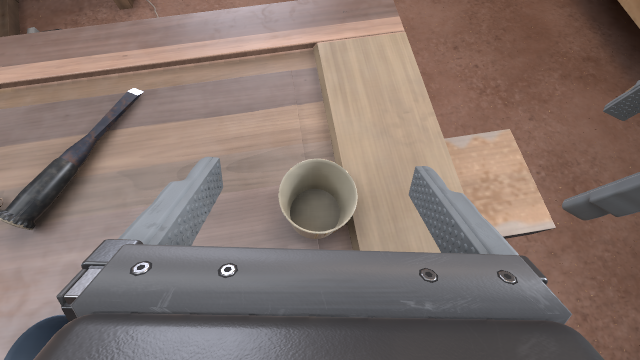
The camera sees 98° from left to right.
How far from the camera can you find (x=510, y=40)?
1415 millimetres

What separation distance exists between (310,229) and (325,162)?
0.10 m

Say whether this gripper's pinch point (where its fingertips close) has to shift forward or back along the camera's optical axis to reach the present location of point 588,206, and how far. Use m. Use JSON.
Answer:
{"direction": "forward", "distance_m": 0.055}

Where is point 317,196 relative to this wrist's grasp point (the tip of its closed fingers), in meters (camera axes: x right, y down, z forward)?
(-0.003, 0.026, 0.240)

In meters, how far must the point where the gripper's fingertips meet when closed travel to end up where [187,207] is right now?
0.07

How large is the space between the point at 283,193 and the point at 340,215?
97 millimetres

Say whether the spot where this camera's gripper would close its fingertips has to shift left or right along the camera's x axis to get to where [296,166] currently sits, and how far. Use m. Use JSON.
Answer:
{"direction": "left", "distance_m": 0.027}

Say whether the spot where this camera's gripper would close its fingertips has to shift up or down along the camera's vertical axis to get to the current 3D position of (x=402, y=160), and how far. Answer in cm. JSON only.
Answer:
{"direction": "up", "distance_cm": 2.7}

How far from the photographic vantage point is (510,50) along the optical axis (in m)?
1.39

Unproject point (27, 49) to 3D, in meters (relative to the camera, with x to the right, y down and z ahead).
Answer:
(-0.527, -0.235, 0.504)

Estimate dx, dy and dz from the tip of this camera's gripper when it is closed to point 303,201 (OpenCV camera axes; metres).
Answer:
(-0.023, 0.033, 0.236)

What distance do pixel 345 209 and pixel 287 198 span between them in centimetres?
7.7

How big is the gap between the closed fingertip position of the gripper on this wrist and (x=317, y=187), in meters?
0.24

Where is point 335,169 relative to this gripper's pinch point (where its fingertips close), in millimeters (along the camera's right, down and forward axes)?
(20, -11, 180)

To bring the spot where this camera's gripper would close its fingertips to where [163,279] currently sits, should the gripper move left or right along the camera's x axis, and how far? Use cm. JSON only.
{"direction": "left", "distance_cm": 3.6}

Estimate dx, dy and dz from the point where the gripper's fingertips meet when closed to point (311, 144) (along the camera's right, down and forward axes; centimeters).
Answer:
(-1.2, -5.4, 27.6)

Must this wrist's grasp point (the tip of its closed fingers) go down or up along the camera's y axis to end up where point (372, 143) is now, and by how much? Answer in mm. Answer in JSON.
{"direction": "up", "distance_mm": 54}

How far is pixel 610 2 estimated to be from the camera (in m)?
1.50

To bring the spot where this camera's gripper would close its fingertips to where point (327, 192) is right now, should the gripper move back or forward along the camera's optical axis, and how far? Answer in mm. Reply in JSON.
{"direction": "forward", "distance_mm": 243}

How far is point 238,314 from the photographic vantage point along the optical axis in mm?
61
